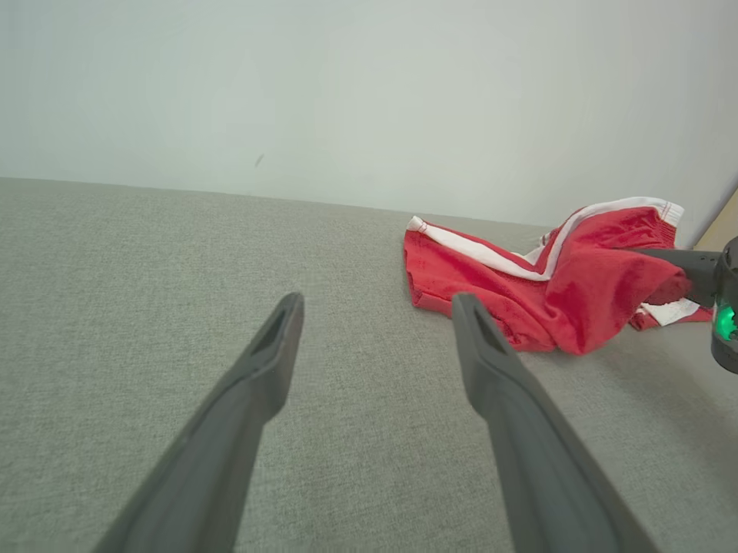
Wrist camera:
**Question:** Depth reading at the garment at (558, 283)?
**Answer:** 308mm.

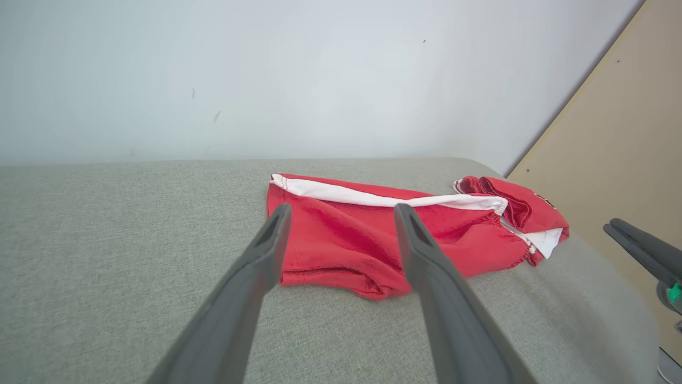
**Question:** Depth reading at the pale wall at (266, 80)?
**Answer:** 394mm.

